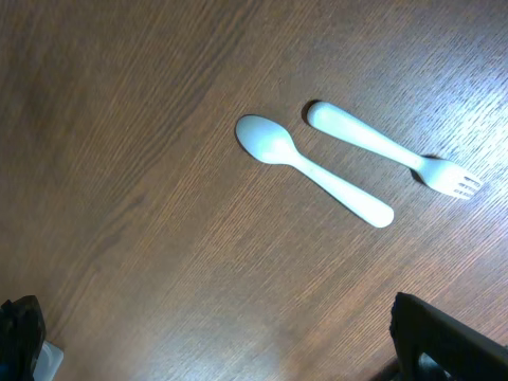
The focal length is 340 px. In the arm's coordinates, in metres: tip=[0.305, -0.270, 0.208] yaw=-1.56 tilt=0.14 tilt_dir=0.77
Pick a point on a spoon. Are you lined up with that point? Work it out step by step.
Spoon: pixel (265, 138)
Going straight down, the gripper lands at: (234, 149)
Offset right in the image ≈ 0.025 m
Offset up in the image ≈ 0.013 m
Image right, in the arm's axes = (cos(yaw), sin(yaw)) = (cos(-1.56), sin(-1.56)) = (0.011, -1.000)
Image up, in the arm's axes = (-sin(yaw), cos(yaw)) = (1.000, 0.011)
Move = offset right × image right + offset up × image up = 0.025 × (0.011, -1.000) + 0.013 × (1.000, 0.011) = (0.013, -0.025) m
Target = tip + move = (0.305, -0.270) + (0.013, -0.025) = (0.318, -0.295) m
Distance to move = √(0.013² + (-0.025)²) = 0.028 m
Lined up (within 0.02 m)? 0.028 ≥ 0.02, so no
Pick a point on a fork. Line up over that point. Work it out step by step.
Fork: pixel (442, 175)
Going straight down, the gripper lands at: (234, 149)
Offset right in the image ≈ 0.170 m
Offset up in the image ≈ -0.014 m
Image right, in the arm's axes = (cos(yaw), sin(yaw)) = (cos(-1.56), sin(-1.56)) = (0.011, -1.000)
Image up, in the arm's axes = (-sin(yaw), cos(yaw)) = (1.000, 0.011)
Move = offset right × image right + offset up × image up = 0.170 × (0.011, -1.000) + (-0.014) × (1.000, 0.011) = (-0.012, -0.170) m
Target = tip + move = (0.305, -0.270) + (-0.012, -0.170) = (0.293, -0.440) m
Distance to move = √((-0.012)² + (-0.170)²) = 0.170 m
Already lined up (within 0.02 m)? 0.170 ≥ 0.02, so no
